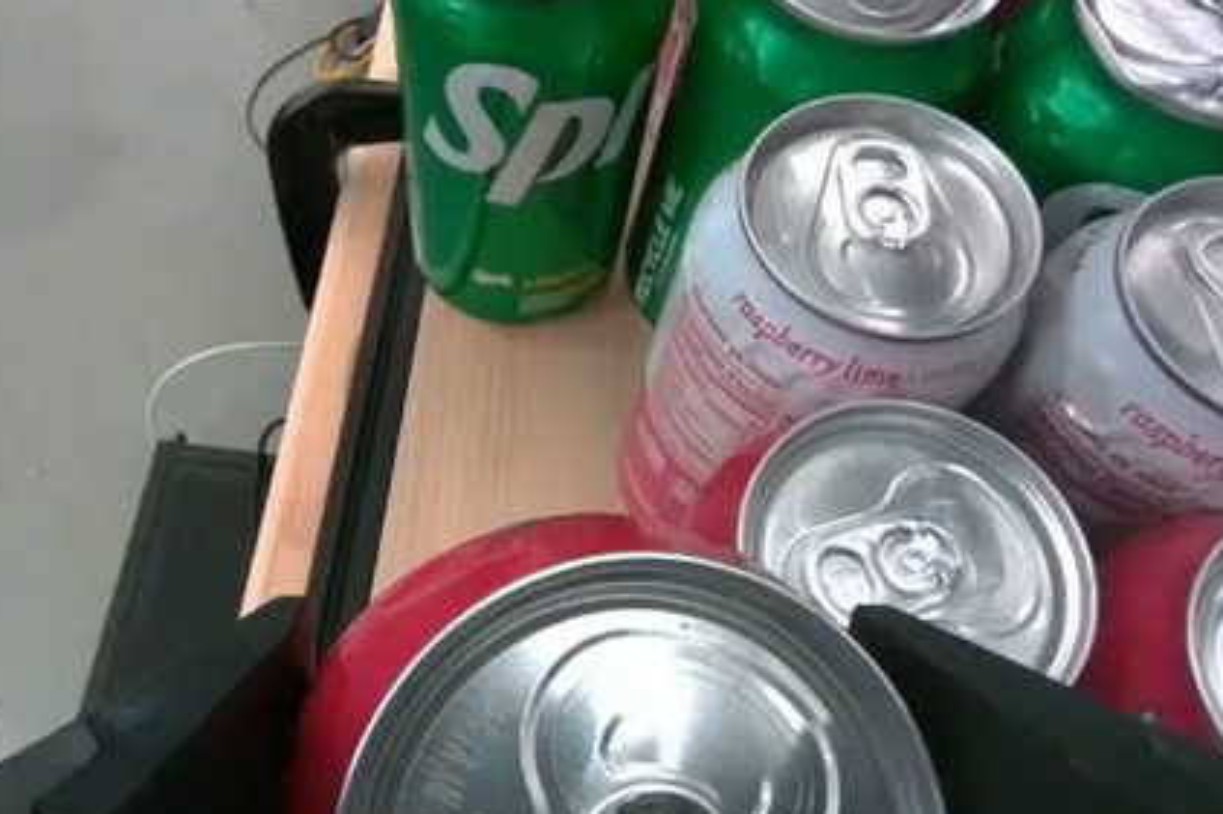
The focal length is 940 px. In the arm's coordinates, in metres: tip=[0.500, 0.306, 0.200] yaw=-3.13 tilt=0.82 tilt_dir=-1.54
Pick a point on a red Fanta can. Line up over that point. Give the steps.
Red Fanta can: pixel (636, 789)
Spot straight below the gripper: (584, 640)
Error right in the image ~ 0.002 m
Error up in the image ~ -0.020 m
Image right, in the arm's axes = (cos(yaw), sin(yaw)) = (cos(-3.13), sin(-3.13)) = (-1.000, -0.012)
Image up, in the arm's axes = (-sin(yaw), cos(yaw)) = (0.012, -1.000)
Move = error right * image right + error up * image up = 0.002 * (-1.000, -0.012) + (-0.020) * (0.012, -1.000) = (-0.002, 0.020) m
New position = tip + move = (0.500, 0.306) + (-0.002, 0.020) = (0.498, 0.326) m
Length of the move = sqrt((-0.002)**2 + 0.020**2) = 0.02010 m
Already lined up (within 0.02 m)? 0.02010 >= 0.02, so no
